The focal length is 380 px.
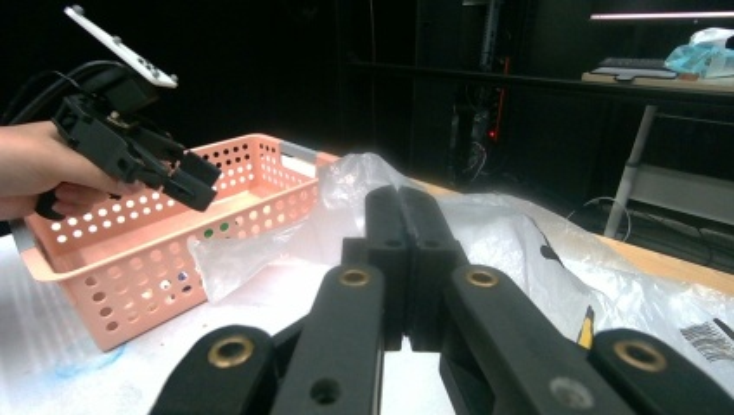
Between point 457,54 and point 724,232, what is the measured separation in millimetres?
1339

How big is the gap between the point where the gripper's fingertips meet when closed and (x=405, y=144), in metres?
1.449

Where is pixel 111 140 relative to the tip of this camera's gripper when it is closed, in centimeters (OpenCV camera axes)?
(-20.6, -5.8, 17.7)

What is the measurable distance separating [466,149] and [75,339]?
74.21 inches

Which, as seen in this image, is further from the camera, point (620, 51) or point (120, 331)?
point (620, 51)

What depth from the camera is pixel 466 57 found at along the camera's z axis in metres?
1.937

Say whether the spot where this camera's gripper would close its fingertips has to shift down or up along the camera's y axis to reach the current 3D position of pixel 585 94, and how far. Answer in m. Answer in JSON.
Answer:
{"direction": "up", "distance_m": 0.289}

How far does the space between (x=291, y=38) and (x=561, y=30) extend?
1209mm

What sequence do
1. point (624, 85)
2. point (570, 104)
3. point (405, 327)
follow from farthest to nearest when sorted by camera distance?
point (570, 104) → point (624, 85) → point (405, 327)

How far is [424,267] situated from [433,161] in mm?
1648

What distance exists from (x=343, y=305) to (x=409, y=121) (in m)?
1.473

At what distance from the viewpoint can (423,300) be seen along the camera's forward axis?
8.3 cm

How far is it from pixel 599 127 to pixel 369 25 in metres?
1.041

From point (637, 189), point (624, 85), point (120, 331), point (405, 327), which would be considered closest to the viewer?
point (405, 327)

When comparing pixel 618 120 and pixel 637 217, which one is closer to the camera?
pixel 618 120

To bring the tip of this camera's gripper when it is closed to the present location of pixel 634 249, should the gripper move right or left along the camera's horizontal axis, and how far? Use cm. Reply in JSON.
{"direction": "right", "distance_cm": 30.1}

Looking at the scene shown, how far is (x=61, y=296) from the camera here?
0.362 meters

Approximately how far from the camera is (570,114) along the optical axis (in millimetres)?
1680

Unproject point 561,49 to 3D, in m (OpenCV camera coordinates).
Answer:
(0.898, -0.728, 1.720)

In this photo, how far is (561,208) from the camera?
1.803 m

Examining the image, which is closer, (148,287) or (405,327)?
(405,327)

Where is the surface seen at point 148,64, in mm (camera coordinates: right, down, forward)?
(-183, -120, 314)

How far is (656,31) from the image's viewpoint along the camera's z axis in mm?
1444

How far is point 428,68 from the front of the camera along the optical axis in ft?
3.945

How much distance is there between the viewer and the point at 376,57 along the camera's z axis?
1483 mm

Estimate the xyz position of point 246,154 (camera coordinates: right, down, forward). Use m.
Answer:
(-0.179, -0.079, 0.562)

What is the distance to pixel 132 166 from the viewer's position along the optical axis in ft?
0.940
